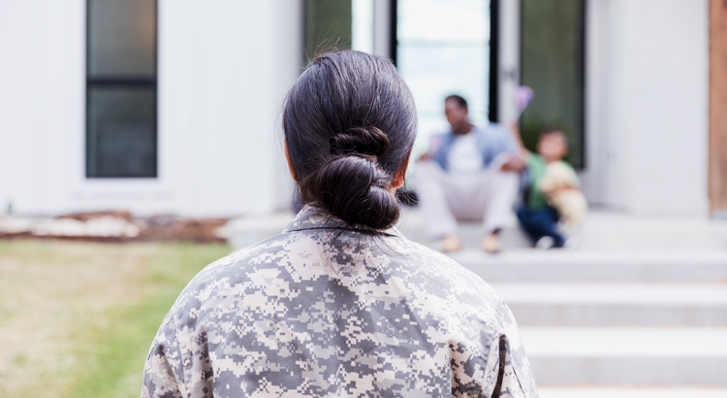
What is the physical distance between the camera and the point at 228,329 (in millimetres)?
1561

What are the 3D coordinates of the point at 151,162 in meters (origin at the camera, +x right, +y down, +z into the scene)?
(-1.92, -0.33, 10.37)

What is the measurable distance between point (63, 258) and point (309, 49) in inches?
201

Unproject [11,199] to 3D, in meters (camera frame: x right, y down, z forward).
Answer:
(-3.06, 0.00, 9.94)

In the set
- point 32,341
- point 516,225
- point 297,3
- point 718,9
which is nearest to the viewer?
point 32,341

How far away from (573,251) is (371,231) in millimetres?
6233

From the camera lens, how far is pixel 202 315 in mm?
1581

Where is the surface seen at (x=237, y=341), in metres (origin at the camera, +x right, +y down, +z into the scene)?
(-0.17, 0.19, 1.55)

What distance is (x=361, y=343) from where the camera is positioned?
1543 millimetres

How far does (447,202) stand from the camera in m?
8.38

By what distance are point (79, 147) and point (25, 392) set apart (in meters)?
5.15

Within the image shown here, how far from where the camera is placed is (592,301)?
6.09 m

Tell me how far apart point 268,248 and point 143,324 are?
185 inches

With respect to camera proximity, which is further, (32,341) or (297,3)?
(297,3)

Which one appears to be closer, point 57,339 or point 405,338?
point 405,338

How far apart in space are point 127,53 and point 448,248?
13.7ft

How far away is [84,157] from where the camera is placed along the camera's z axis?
10227 mm

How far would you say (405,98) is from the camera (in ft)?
5.44

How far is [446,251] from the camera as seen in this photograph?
7.53m

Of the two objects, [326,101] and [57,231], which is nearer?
[326,101]

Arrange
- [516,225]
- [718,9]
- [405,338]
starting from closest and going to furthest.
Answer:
[405,338], [516,225], [718,9]

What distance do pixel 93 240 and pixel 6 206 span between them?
1.64 meters

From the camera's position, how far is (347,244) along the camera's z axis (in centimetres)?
158
